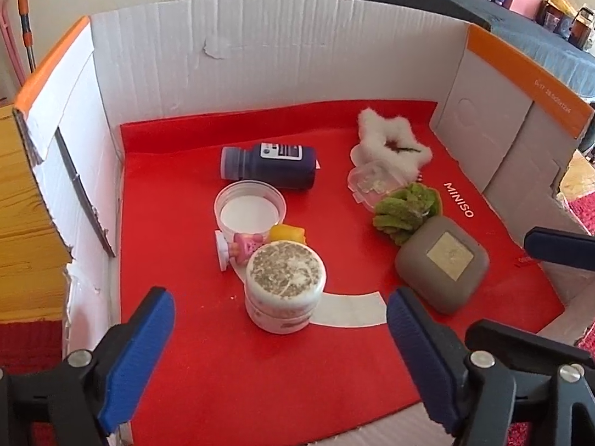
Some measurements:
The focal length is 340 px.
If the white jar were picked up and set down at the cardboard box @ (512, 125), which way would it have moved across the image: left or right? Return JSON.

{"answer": "right"}

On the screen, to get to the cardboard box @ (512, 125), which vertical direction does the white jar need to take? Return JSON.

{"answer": "up"}

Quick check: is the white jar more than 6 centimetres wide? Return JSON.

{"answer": false}

